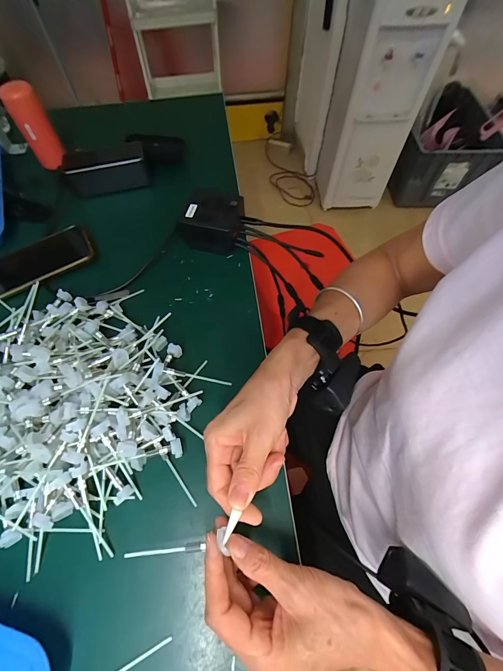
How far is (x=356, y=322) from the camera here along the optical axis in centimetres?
33.2

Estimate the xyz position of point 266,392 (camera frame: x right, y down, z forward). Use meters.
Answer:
(0.012, 0.046, 0.249)

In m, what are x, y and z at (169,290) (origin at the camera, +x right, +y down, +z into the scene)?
(-0.114, -0.062, 0.417)

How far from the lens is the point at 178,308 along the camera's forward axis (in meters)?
0.405

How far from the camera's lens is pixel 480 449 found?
0.209 meters

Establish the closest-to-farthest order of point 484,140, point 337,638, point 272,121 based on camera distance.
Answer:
point 337,638, point 484,140, point 272,121

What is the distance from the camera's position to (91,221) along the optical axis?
53.9cm

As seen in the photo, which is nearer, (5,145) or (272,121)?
(5,145)

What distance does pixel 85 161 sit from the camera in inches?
19.88

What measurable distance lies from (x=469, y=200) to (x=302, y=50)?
8.031 ft

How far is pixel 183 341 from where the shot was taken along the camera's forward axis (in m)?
0.381

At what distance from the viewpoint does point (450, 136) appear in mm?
1628

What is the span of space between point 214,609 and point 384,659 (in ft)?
0.360

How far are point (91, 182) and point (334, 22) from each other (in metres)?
1.498

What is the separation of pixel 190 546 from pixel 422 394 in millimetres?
218

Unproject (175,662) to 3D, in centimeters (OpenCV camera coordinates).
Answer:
(-6.2, 26.3, 24.2)

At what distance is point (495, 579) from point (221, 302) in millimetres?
347

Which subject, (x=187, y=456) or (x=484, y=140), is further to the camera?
(x=484, y=140)

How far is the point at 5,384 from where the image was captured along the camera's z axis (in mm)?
312

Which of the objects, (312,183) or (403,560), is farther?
(312,183)

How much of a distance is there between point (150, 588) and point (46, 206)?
0.553 meters

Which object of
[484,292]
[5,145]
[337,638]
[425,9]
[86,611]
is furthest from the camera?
[425,9]

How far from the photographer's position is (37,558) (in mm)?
271
